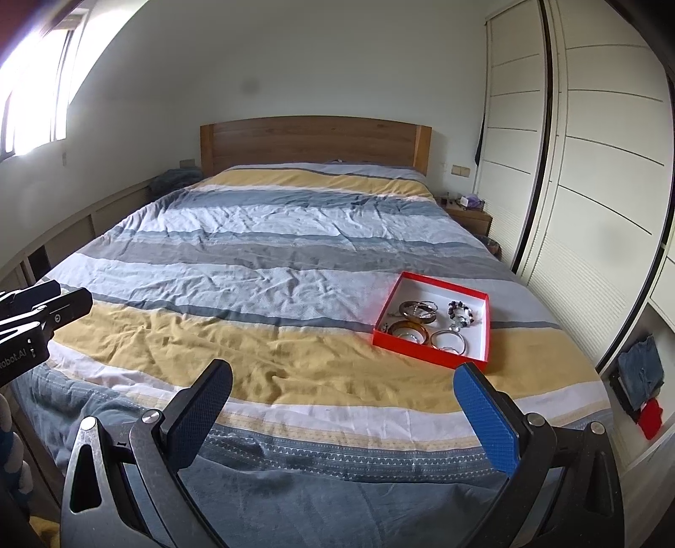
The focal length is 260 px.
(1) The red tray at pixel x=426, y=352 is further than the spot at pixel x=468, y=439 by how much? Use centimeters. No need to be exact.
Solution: Approximately 13 cm.
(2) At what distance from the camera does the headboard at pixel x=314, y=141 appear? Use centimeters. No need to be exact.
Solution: 176 cm or so.
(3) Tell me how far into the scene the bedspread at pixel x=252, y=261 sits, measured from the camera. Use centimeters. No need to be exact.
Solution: Roughly 66 cm.
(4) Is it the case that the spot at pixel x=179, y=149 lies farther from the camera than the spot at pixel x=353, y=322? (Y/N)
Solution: Y
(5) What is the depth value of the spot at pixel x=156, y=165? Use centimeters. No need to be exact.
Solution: Depth: 165 cm.
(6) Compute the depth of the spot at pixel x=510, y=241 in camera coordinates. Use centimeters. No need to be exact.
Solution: Roughly 151 cm from the viewpoint.
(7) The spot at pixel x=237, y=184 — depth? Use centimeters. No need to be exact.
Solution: Around 147 cm.
